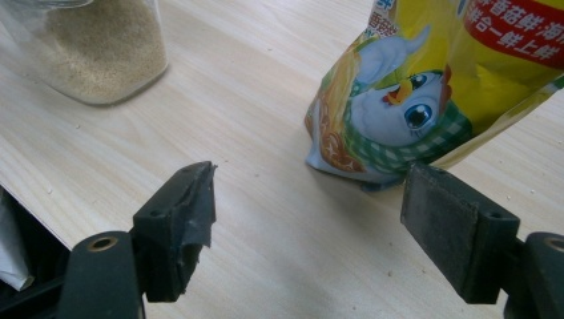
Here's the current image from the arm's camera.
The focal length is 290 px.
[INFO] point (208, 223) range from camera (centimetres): 9.4
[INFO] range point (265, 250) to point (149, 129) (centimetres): 10.5
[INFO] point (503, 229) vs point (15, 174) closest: point (503, 229)
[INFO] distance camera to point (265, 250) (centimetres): 14.5
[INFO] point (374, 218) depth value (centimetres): 16.3
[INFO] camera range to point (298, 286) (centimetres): 13.7
